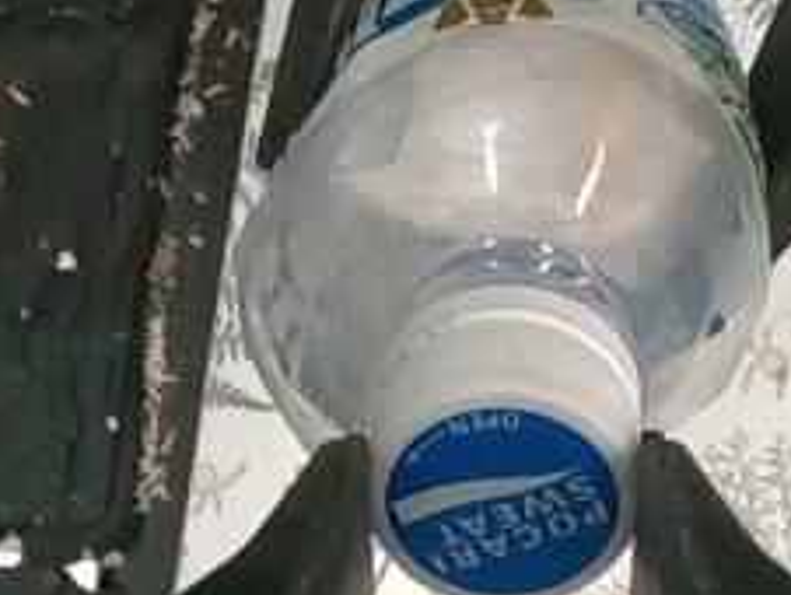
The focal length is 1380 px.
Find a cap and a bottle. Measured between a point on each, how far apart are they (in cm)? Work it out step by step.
Cap: pixel (505, 414), depth ≈ 14.0 cm
Bottle: pixel (498, 267), depth ≈ 15.7 cm
Difference across the image ≈ 1.5 cm
Depth difference = 15.7 − 14.0 = 1.7 cm
Straight-line distance = √(difference across the image² + depth difference²) = √(1.5² + 1.7²) = 2.3 cm
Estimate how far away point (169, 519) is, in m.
0.432
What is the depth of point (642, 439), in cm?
14.5
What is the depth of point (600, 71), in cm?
17.0
